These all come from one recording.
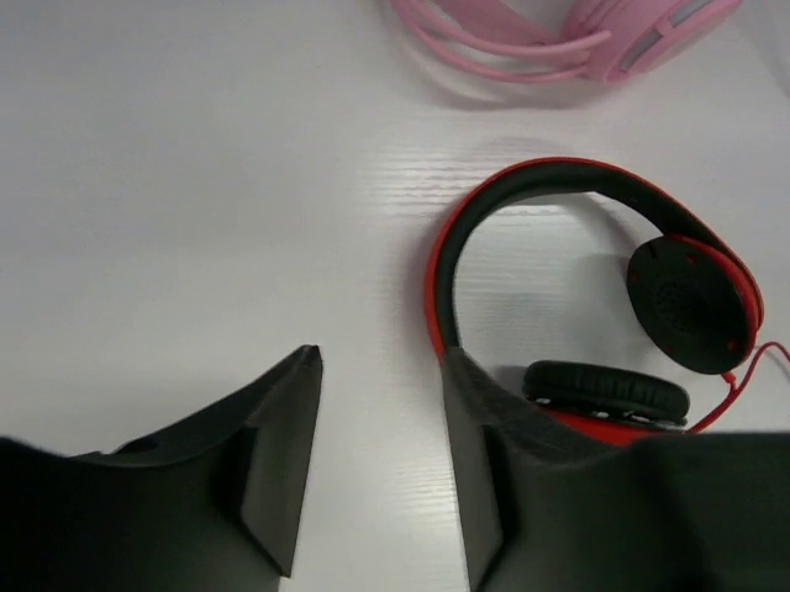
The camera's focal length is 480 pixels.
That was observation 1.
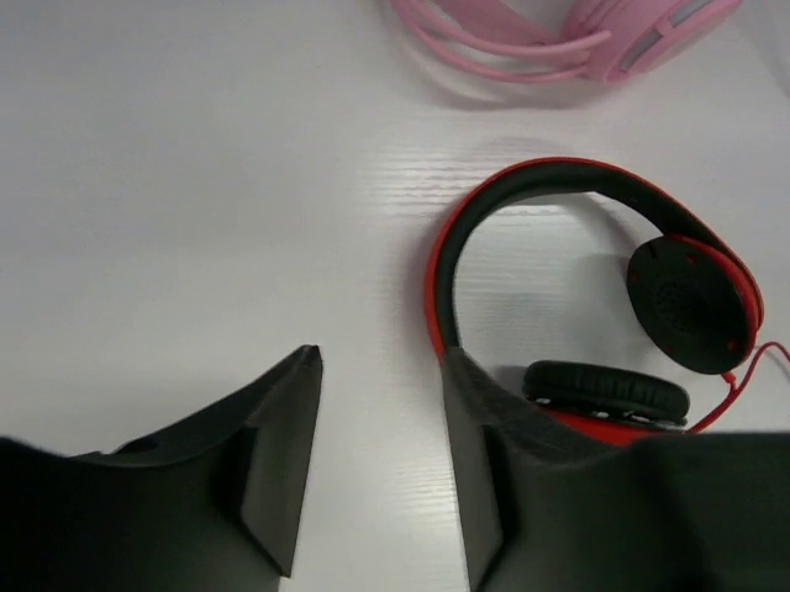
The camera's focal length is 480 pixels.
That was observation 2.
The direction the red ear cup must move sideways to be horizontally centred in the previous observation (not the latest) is left.
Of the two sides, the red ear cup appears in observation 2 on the right.
